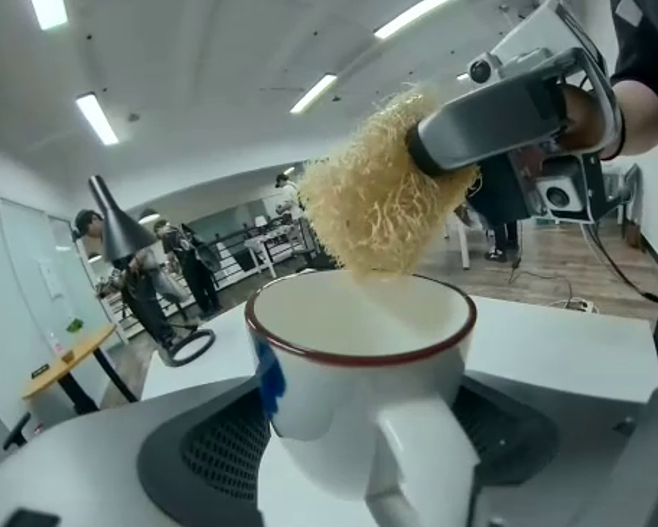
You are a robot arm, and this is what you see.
### Point (525, 122) nearer to the lens than point (195, 100)? Reply YES or NO.
YES

### Do you think point (534, 249) or point (422, 241) is closer to the camera?
point (422, 241)

### Work out how far point (156, 341) is from the camera's viewpoint.
~0.53m

### How far away from the viewer does point (183, 150) sit?
~3.49m

### I'd like to know the distance between point (195, 100) and point (525, 122).
~4.88m

### How far into the scene is point (371, 65), counting from the camera?
~3.48m

